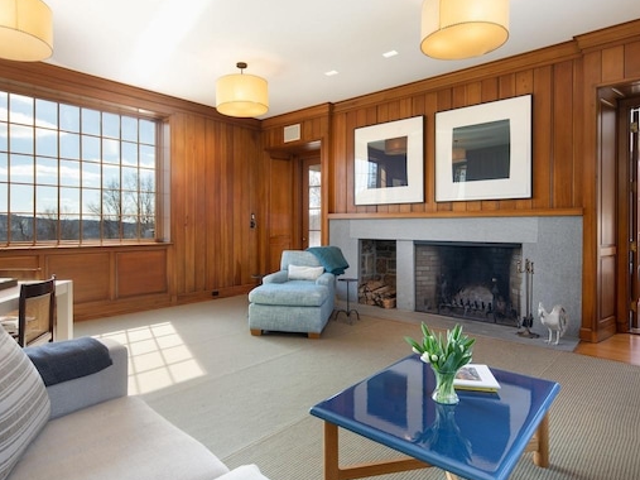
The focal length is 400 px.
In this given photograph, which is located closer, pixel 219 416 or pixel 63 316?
pixel 219 416

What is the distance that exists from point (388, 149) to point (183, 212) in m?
2.92

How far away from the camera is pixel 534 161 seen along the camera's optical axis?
4134 mm

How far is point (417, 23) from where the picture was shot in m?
3.43

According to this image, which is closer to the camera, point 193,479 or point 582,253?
point 193,479

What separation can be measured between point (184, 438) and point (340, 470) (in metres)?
0.69

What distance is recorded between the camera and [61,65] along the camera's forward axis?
424 centimetres

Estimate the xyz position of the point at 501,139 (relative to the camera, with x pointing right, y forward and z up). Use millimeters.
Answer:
(1925, 4312, 1066)

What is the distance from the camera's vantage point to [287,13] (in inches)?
128

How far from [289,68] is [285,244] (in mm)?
3159

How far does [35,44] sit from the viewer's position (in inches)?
105

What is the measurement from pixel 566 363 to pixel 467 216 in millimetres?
1819

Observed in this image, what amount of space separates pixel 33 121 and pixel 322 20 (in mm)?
3430

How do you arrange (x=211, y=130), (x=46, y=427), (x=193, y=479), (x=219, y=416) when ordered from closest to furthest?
1. (x=193, y=479)
2. (x=46, y=427)
3. (x=219, y=416)
4. (x=211, y=130)

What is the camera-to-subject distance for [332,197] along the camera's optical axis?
19.1ft

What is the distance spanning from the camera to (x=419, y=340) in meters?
3.83

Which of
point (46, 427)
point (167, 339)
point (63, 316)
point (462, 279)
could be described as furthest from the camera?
point (462, 279)

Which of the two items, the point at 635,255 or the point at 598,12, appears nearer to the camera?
the point at 598,12

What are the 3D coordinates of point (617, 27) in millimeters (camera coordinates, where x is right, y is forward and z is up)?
(2568, 3532, 1836)

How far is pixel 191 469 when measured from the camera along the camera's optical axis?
111cm

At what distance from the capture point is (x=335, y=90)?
516 cm

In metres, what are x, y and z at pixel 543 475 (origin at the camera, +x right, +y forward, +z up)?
(0.97, 1.77, -1.02)

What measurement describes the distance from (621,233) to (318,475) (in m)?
4.07
